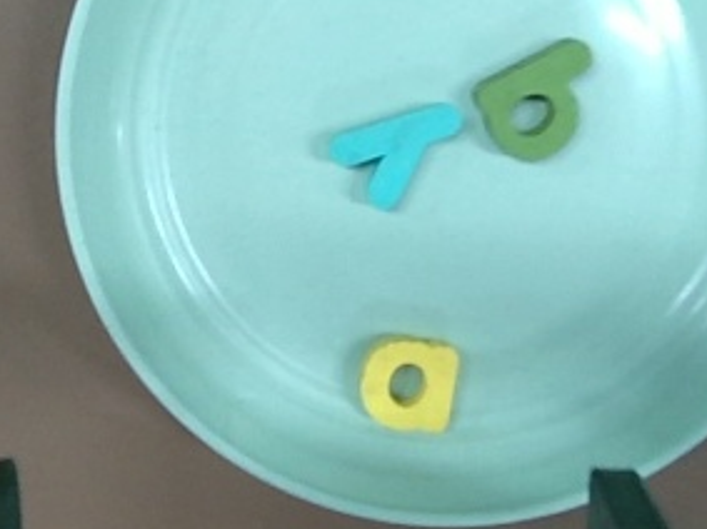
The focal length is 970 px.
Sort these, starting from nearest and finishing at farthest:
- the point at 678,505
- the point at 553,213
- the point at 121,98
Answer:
1. the point at 121,98
2. the point at 553,213
3. the point at 678,505

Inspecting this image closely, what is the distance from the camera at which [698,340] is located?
0.855 ft

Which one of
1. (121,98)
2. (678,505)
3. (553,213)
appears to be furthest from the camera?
(678,505)

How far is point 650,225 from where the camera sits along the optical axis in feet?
0.85

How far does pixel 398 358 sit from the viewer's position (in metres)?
0.26

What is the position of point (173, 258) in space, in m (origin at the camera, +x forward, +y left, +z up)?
(0.254, 0.047, 0.002)

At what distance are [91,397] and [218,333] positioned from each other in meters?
0.04

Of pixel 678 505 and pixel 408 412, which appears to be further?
pixel 678 505

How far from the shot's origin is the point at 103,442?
278mm

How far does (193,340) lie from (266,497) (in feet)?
0.18

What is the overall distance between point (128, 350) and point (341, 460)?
2.53 inches

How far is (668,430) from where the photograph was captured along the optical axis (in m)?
0.26

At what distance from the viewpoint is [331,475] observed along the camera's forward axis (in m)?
0.26

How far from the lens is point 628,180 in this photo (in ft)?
0.84

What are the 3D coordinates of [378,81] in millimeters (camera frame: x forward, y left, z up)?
(248, -7, 48)

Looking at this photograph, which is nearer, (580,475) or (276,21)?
(276,21)

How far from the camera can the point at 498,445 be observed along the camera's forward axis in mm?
271

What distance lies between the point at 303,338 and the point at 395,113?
6.5 centimetres

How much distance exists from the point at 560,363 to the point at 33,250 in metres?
0.15

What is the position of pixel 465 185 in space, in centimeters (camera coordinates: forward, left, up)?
(25.6, -3.0, 2.1)

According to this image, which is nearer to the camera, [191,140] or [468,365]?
[191,140]

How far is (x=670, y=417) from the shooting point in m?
0.26

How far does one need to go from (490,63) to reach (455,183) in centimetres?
3.3
